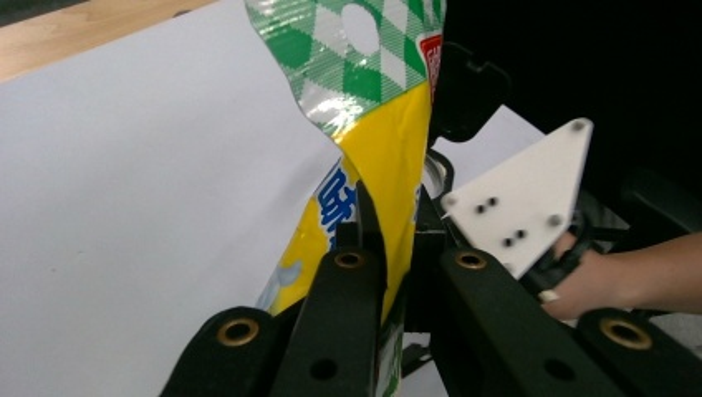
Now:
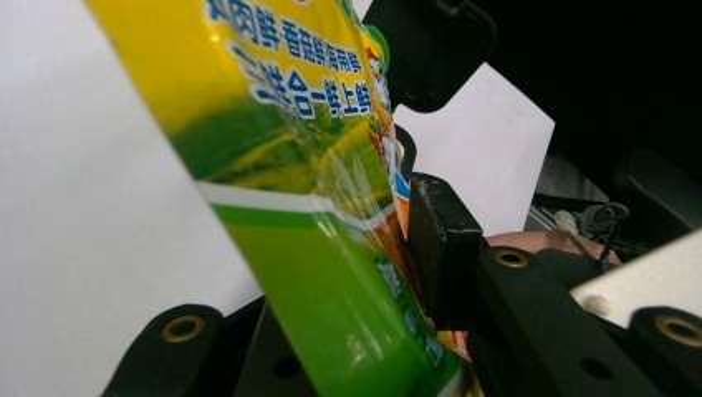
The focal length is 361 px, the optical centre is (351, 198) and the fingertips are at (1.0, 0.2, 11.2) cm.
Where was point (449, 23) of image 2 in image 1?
[476, 77]
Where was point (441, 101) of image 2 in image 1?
[470, 134]
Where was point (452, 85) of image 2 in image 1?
[479, 121]
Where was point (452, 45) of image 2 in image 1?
[479, 92]
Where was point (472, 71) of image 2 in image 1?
[493, 111]
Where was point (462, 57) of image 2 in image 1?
[486, 101]
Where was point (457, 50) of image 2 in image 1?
[482, 96]
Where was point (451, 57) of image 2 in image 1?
[477, 101]
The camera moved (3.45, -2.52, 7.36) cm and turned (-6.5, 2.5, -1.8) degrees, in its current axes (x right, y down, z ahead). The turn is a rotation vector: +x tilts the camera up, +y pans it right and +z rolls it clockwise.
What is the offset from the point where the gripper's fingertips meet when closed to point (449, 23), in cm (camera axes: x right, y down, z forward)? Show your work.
Match in image 1: (476, 77)
Lens distortion: small
Corrected for the turn = (476, 77) rotated by (6.5, -2.5, 1.8) degrees = (468, 36)
Parallax in x = 468 - 449 = 19 px
Pixels from centre = 468 - 351 = 117 px
Depth = (focal length * move right - pixels from centre * move ahead) / parallax = (361 * 3.45 - 117 * 7.36) / 19 = (1245.45 - 861.12) / 19 = 384.33 / 19 = 20.2 cm
Right of the camera = (x - centre x) * depth / focal length = (449 - 351) * 20.2 / 361 = 5.5 cm
Down from the camera = (y - centre y) * depth / focal length = (23 - 198) * 20.2 / 361 = -9.8 cm
From the fingertips = (right, down, depth) - fingertips = (5.5, -9.8, 20.2) - (1.0, 0.2, 11.2) = (4.5, -10.0, 9.0) cm
If I closed now, would that point be between the fingertips? no
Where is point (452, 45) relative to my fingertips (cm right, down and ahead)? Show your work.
Match in image 1: (479, 92)
Lens distortion: small
Corrected for the turn = (479, 92) rotated by (6.5, -2.5, 1.8) degrees = (470, 52)
Parallax in x = 470 - 452 = 18 px
Pixels from centre = 470 - 351 = 119 px
Depth = (focal length * move right - pixels from centre * move ahead) / parallax = (361 * 3.45 - 119 * 7.36) / 18 = (1245.45 - 875.84) / 18 = 369.61 / 18 = 20.5 cm
Right of the camera = (x - centre x) * depth / focal length = (452 - 351) * 20.5 / 361 = 5.7 cm
Down from the camera = (y - centre y) * depth / focal length = (45 - 198) * 20.5 / 361 = -8.7 cm
From the fingertips = (right, down, depth) - fingertips = (5.7, -8.7, 20.5) - (1.0, 0.2, 11.2) = (4.7, -8.9, 9.3) cm
If I closed now, would that point be between the fingertips? no
